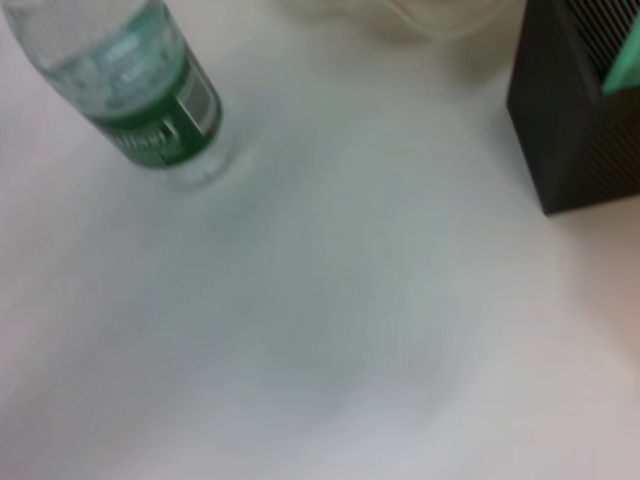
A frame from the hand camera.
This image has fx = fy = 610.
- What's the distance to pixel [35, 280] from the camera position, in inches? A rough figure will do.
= 13
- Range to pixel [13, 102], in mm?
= 384
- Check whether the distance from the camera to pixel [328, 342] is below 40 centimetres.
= yep
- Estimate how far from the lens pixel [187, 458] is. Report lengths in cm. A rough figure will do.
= 29
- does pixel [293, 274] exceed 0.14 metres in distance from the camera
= yep
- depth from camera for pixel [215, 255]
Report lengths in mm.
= 324
